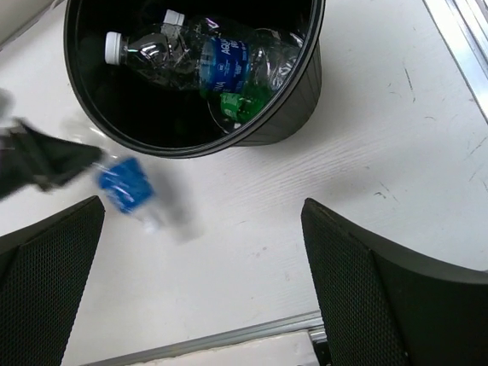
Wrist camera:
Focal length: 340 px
A gripper closing on the blue label at (229, 72) needs an opening of about 1.6 inches.
